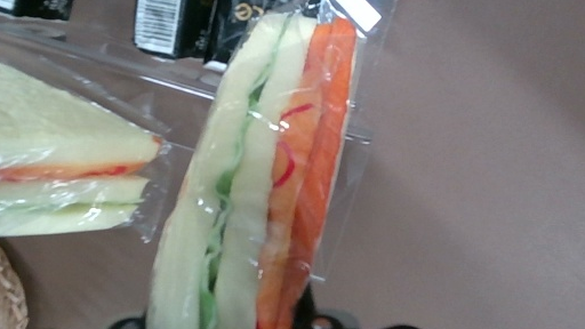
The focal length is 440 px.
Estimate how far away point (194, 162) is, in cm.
13.5
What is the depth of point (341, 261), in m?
0.371
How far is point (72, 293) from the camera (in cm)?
39.3
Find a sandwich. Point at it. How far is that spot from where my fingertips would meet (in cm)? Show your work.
Where the fingertips would meet: at (240, 286), depth ≈ 15.5 cm
Sandwich: at (241, 237), depth ≈ 12.0 cm
Ahead = object depth - fingertip depth = 12.0 - 15.5 = -3.5 cm
Right of the fingertips ≈ 0.3 cm
Down from the fingertips ≈ -2.6 cm
Distance = √(ahead² + right² + down²) = √((-3.5)² + 0.3² + (-2.6)²) = 4.4 cm
